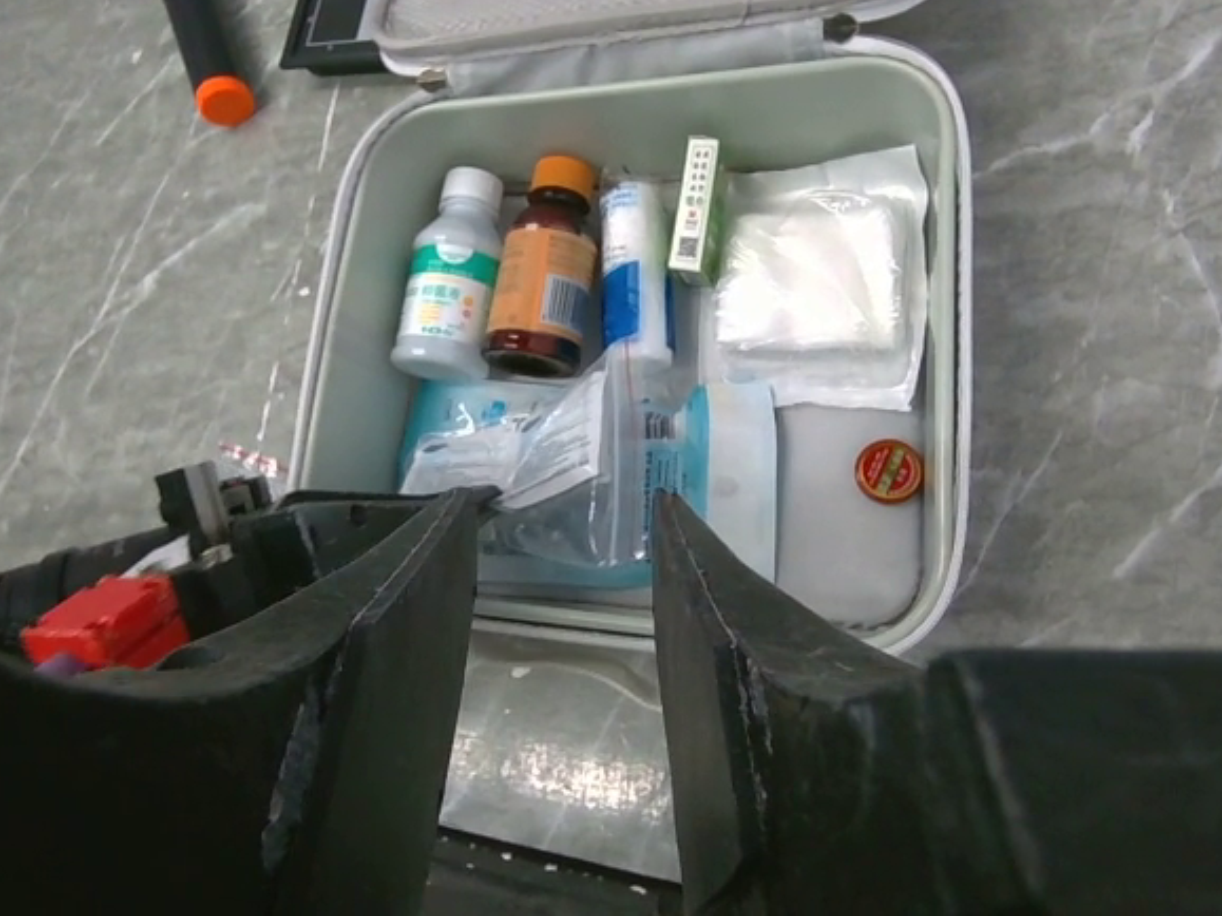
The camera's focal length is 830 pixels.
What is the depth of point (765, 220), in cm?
35.9
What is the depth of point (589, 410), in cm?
33.8
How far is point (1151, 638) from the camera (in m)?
0.30
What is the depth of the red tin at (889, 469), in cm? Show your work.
Physical size ~ 2.6 cm
Edges: (889, 440), (889, 505)
Apparent size = 505 - 440 = 65 px
Depth = focal length * physical size / apparent size = 830 * 2.6 / 65 = 33.2 cm
